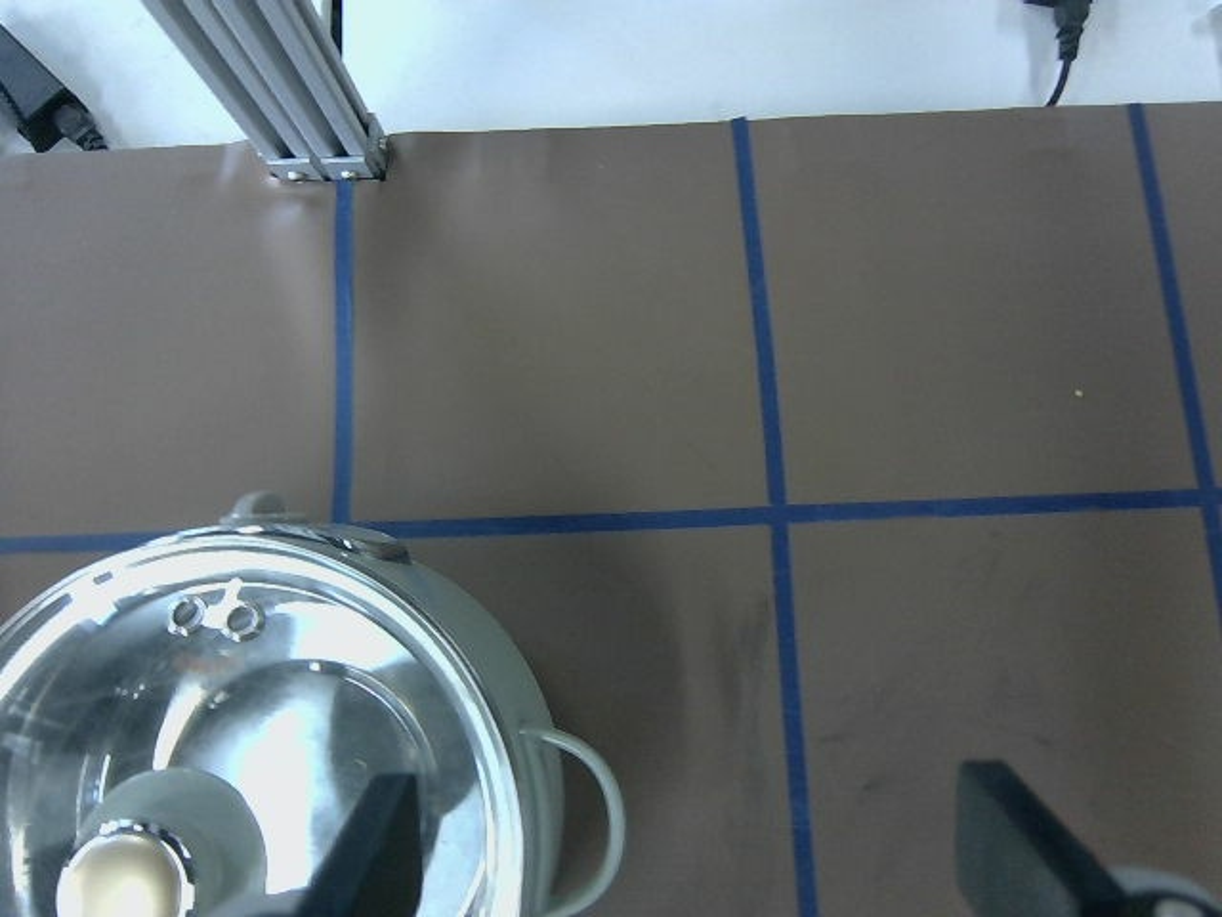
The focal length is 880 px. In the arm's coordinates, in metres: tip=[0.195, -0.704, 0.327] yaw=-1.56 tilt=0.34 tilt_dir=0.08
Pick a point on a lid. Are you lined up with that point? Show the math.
Lid: at (205, 669)
Spot straight below the gripper: (656, 714)
Error right in the picture ≈ -0.215 m
Error up in the picture ≈ 0.024 m
Picture right, in the arm's axes = (cos(yaw), sin(yaw)) = (cos(-1.56), sin(-1.56)) = (0.011, -1.000)
Picture up, in the arm's axes = (-sin(yaw), cos(yaw)) = (1.000, 0.011)
Move = error right · picture right + error up · picture up = -0.215 · (0.011, -1.000) + 0.024 · (1.000, 0.011) = (0.022, 0.215) m
Goal = tip + move = (0.195, -0.704) + (0.022, 0.215) = (0.217, -0.489) m
Distance to move = √(0.022² + 0.215²) = 0.216 m
Lined up (within 0.02 m)? 0.216 ≥ 0.02, so no
